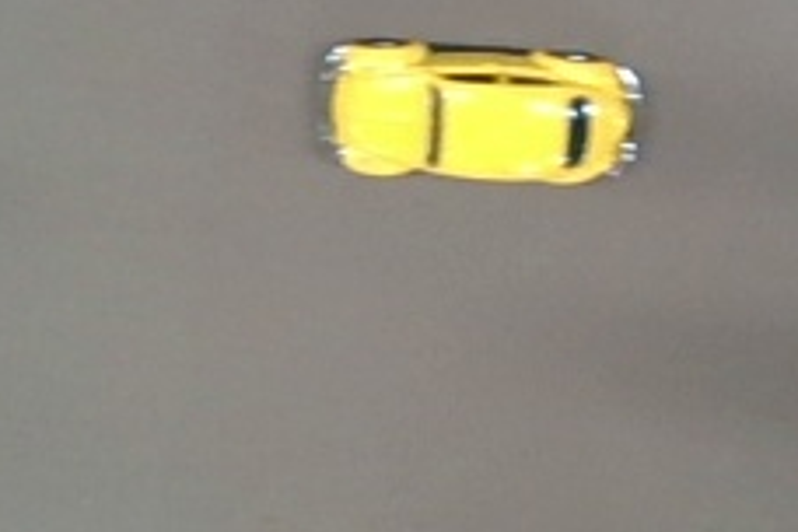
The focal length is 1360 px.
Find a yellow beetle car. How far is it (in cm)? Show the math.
Location: (414, 106)
Edges: (328, 103), (635, 122)
Span in the image = sqrt((635 - 328)^2 + (122 - 103)^2) = 308 px
Actual span ≈ 10.9 cm
Distance = focal length * actual span / span in the image = 1360 * 10.9 / 308 = 48.1 cm
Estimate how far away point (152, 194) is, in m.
0.51
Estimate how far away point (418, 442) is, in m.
0.54
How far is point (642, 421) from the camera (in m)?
0.53
